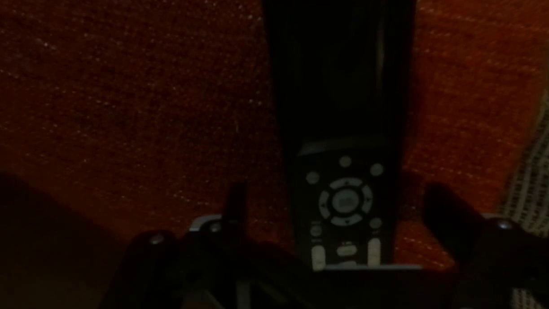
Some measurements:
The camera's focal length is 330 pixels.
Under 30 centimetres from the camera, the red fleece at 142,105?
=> yes
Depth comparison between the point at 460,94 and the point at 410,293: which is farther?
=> the point at 460,94
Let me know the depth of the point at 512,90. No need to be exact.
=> 15 centimetres
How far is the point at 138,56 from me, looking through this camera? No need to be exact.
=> 16 centimetres
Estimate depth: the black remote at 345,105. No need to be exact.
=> 13 centimetres
